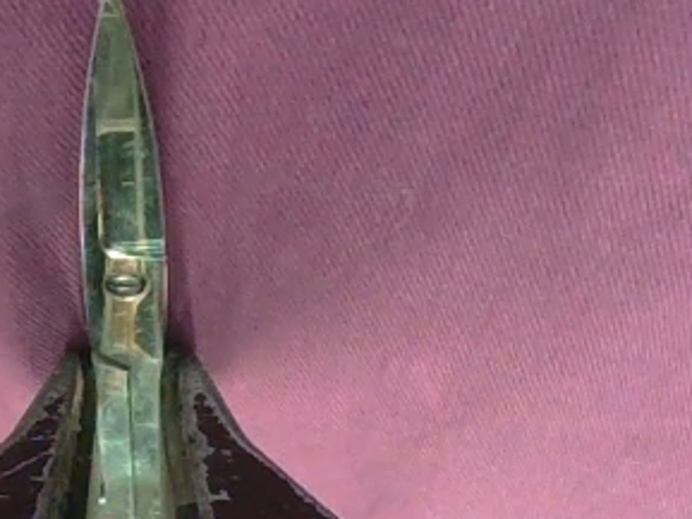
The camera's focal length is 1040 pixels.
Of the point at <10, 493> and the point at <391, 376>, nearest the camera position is the point at <10, 493>.
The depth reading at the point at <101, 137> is 4 inches.
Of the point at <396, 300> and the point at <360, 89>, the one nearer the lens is the point at <360, 89>.
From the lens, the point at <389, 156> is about 5 inches away.
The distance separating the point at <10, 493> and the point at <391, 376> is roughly 3 inches.
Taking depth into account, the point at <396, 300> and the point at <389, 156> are 1 inch apart.
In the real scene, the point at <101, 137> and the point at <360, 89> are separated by 1 inch, point to point.
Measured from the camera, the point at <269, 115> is 4 inches away.
